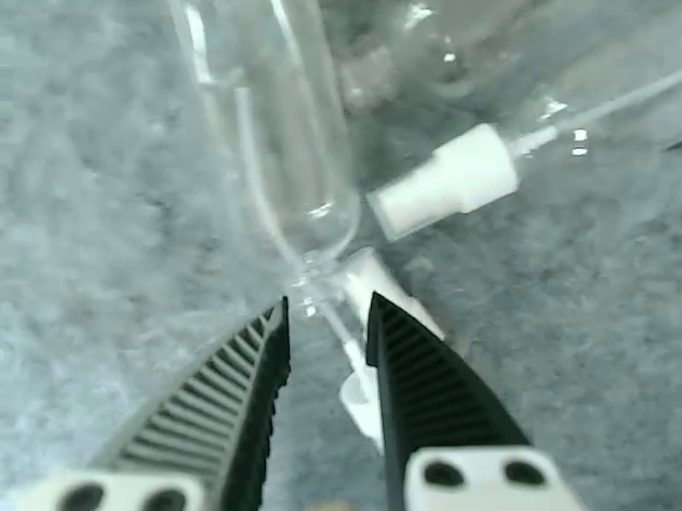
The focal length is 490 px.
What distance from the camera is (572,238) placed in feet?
0.55

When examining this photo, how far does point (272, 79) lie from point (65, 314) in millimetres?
119

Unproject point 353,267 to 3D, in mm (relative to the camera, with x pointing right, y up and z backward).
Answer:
(4, -4, -167)

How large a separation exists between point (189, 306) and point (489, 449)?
0.13m

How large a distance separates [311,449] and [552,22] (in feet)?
0.56

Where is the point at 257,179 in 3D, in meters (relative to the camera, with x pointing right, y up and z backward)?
(-0.029, 0.027, -0.172)

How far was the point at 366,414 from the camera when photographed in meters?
0.18

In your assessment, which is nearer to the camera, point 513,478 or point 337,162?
point 513,478

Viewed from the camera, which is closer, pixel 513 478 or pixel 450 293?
pixel 513 478

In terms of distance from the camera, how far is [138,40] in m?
0.17

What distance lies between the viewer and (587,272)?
17.0 centimetres

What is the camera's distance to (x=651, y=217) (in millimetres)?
166

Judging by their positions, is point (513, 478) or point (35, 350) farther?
point (35, 350)

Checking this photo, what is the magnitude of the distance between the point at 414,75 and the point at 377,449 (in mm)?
137

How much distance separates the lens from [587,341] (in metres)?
0.17

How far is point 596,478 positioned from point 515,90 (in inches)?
5.85

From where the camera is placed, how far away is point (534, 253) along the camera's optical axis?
0.17 meters

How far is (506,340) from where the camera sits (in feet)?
0.57

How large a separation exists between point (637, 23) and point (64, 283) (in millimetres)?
217

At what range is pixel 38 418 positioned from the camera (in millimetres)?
195

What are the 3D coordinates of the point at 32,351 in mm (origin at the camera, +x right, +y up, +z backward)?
(-120, -38, -190)
